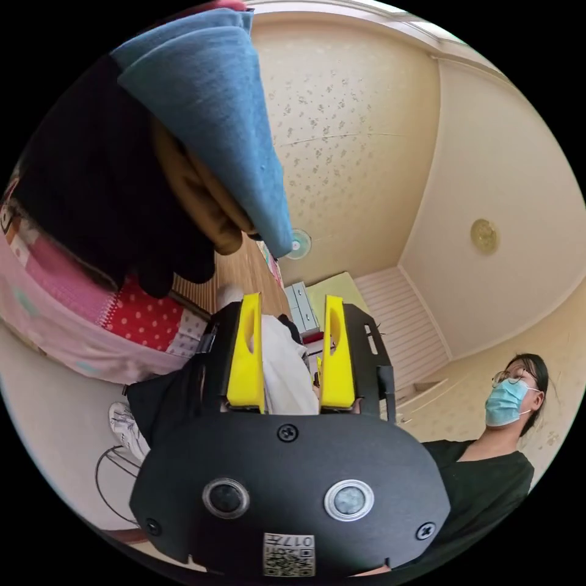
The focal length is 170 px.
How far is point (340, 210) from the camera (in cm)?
312.0
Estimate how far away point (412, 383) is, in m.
3.877
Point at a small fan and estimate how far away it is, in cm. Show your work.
Location: (302, 243)
Edges: (296, 259), (304, 231)
Size in pixels = √((304 - 296)² + (259 - 231)²) = 29 px
True size ≈ 53.8 cm
Distance = focal length × true size / size in pixels = 170 × 53.8 / 29 = 315.4 cm
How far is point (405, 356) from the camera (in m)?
4.197
